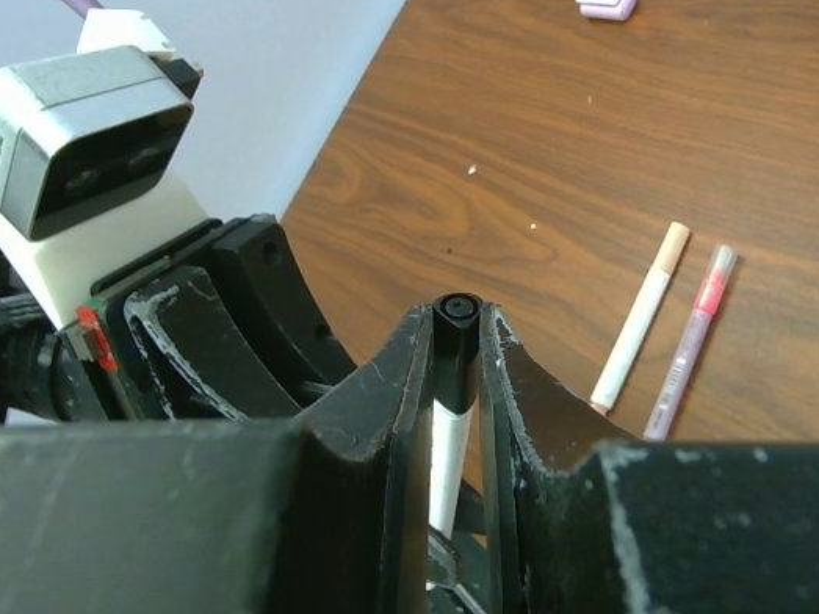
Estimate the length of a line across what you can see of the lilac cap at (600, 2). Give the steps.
True size ≈ 4.6 cm
Edges: (575, 1), (634, 5)
Apparent size = sqrt((634 - 575)^2 + (5 - 1)^2) = 59 px
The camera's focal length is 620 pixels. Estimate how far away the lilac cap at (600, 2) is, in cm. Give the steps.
Depth = focal length * true size / apparent size = 620 * 4.6 / 59 = 48.3 cm
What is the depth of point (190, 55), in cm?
58.1
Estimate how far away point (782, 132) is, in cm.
35.6
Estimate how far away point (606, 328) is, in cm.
38.0
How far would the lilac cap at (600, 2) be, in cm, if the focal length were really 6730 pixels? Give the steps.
Depth = focal length * true size / apparent size = 6730 * 4.6 / 59 = 524.7 cm
